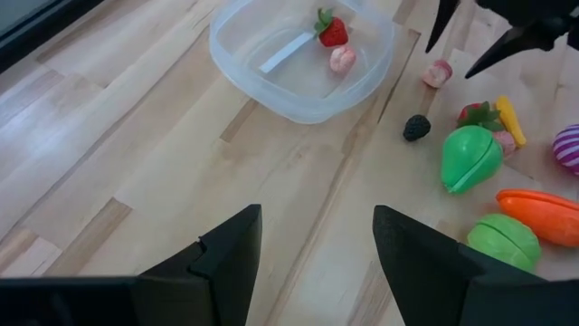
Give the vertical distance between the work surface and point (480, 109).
2.8 cm

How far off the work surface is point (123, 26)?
0.0 cm

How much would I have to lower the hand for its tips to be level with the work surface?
14.2 cm

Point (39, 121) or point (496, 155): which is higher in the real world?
point (496, 155)

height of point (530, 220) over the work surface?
2.1 cm

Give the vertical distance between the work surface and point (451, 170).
2.0 cm

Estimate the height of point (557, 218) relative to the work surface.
3.1 cm

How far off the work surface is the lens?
24.8 cm

